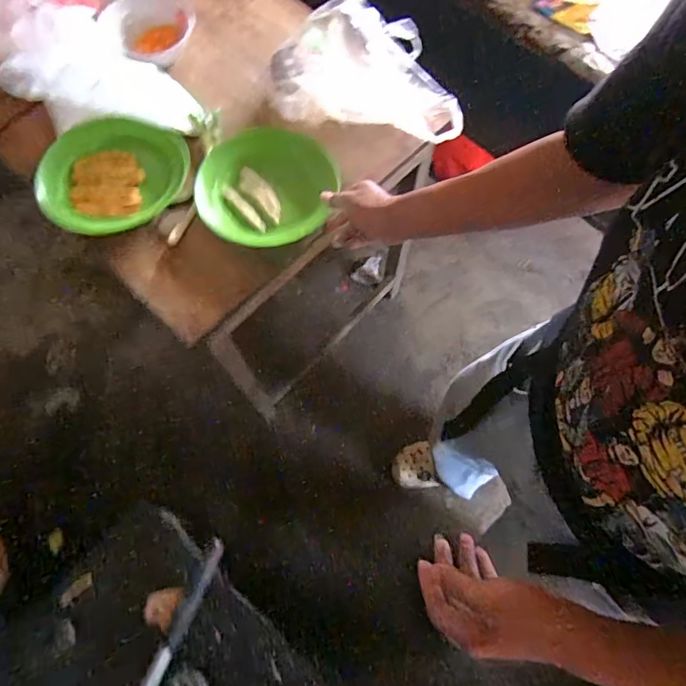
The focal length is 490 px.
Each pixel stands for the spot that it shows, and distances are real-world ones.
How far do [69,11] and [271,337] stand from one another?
85.3 centimetres

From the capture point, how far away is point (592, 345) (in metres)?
0.345

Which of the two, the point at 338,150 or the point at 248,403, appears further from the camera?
the point at 248,403

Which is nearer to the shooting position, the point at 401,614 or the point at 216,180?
the point at 216,180

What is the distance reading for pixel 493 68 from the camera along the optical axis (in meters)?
0.956

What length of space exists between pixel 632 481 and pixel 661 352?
0.378 ft

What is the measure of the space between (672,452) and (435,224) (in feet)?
1.182

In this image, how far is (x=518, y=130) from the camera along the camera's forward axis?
103.7 cm

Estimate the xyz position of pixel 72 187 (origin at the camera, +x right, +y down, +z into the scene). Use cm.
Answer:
(-40.7, -24.1, 76.0)

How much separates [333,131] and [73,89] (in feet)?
1.228

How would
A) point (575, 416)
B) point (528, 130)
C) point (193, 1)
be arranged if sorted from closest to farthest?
point (575, 416) < point (193, 1) < point (528, 130)

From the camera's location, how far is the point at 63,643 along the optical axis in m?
1.166

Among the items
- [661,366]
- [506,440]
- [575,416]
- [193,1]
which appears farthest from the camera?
[193,1]

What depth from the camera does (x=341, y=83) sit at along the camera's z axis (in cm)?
79.6

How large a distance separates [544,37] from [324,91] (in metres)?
0.506

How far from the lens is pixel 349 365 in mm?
1467

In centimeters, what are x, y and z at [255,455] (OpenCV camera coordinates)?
(-22.7, 29.3, 137.5)

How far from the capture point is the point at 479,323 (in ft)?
5.129

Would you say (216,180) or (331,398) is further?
(331,398)

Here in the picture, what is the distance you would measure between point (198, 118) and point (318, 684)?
949 mm

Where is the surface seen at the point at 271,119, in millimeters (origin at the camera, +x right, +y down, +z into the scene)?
(-116, -377, 802)

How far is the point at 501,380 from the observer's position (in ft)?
1.923

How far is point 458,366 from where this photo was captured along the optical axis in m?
1.499
